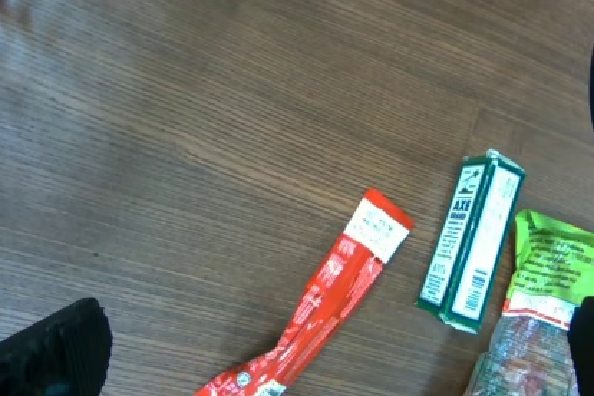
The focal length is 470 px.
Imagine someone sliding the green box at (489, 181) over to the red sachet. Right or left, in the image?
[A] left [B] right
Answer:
[A]
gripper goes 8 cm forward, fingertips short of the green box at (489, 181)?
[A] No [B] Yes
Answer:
[B]
